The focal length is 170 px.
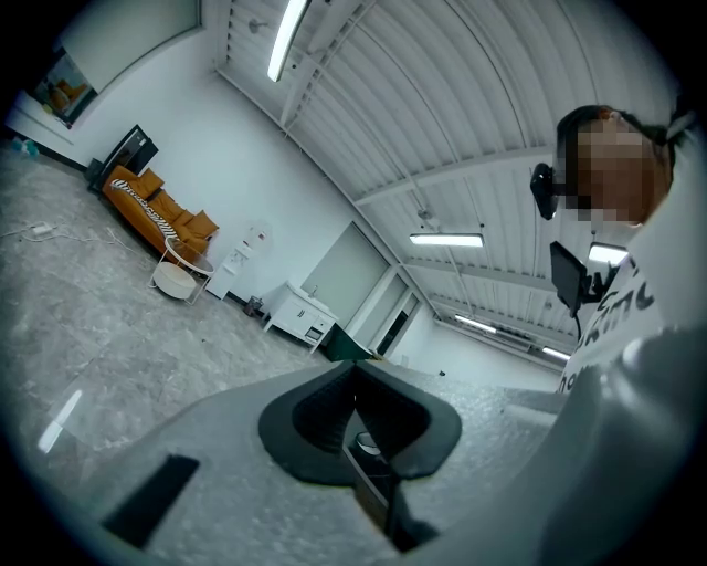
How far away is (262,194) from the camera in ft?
7.833

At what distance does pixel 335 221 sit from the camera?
3.175 m

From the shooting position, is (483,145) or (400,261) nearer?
(483,145)

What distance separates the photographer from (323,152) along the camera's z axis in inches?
100.72

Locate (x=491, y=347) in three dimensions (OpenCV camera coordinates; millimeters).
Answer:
(4250, 2125, 4085)

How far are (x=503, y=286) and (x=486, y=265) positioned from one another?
0.627 metres

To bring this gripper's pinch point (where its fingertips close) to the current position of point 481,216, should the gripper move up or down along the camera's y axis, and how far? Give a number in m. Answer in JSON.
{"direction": "up", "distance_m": 0.892}

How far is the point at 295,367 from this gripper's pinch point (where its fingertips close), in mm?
2278

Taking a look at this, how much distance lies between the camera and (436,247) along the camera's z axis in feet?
9.883

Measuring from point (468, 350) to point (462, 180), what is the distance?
5.182 metres

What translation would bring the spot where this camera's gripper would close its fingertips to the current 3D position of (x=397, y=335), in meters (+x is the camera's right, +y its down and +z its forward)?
(1.379, 1.746, 4.957)

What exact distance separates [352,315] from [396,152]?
3336 mm

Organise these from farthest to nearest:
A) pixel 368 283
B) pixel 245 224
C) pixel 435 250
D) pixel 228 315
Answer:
pixel 368 283
pixel 435 250
pixel 245 224
pixel 228 315

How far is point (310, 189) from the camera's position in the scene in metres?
2.804

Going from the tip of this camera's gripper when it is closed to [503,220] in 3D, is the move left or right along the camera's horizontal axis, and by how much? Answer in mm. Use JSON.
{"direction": "right", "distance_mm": 1886}

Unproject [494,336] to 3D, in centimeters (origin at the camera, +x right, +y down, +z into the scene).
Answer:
(422.3, 172.9, 398.6)

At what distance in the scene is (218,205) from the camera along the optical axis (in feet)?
6.757

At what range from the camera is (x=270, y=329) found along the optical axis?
8.134 feet

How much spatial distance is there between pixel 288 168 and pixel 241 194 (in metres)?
0.934

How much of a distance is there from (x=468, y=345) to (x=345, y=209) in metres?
5.520

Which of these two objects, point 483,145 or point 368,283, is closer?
point 483,145

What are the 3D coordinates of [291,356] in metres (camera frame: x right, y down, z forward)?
(-0.885, 1.100, 2.161)

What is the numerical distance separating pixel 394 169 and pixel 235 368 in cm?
300.4

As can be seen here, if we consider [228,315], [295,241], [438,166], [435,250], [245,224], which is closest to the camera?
[438,166]

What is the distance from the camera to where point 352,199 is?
3.067 metres

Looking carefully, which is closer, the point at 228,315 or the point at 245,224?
the point at 228,315

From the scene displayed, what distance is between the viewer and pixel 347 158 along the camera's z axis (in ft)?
7.933
